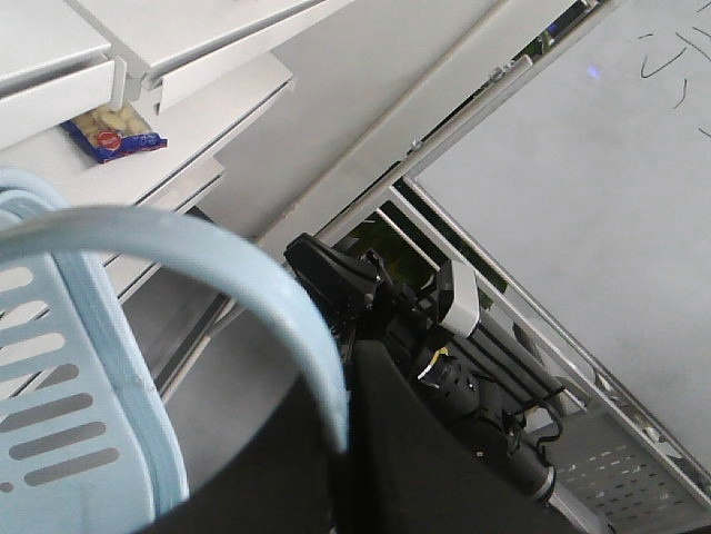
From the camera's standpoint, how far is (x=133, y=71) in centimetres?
35.1

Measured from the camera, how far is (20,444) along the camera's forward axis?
270 millimetres

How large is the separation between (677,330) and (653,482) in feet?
1.265

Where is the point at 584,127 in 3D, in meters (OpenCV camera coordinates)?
(0.416, -0.205, 0.950)

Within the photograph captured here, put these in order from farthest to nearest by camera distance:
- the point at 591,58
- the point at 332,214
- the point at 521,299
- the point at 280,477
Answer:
the point at 332,214 > the point at 521,299 > the point at 591,58 > the point at 280,477

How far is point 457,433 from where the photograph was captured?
0.433 meters

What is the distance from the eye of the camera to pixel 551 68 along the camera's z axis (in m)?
0.934

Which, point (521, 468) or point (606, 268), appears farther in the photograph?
point (606, 268)

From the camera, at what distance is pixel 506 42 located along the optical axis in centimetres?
118.2

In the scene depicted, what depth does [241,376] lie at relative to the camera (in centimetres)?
154.5

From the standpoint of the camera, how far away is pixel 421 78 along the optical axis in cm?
126.3

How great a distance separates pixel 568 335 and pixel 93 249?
44.85 inches

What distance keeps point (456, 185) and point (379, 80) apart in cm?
37.8

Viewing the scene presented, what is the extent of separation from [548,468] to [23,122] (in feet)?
1.411

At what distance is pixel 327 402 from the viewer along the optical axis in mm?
89

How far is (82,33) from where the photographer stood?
341 millimetres

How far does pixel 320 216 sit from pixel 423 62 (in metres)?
0.483

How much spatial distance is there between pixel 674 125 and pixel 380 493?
102.5 centimetres

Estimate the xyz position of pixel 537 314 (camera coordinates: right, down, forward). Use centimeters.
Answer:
(39.0, 13.7, 111.0)

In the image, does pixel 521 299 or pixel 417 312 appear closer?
pixel 417 312

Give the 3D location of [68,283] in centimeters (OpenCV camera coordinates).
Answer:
(-12.5, 1.7, 25.1)

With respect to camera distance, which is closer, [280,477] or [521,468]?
[280,477]

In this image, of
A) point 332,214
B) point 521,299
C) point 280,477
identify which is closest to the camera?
point 280,477
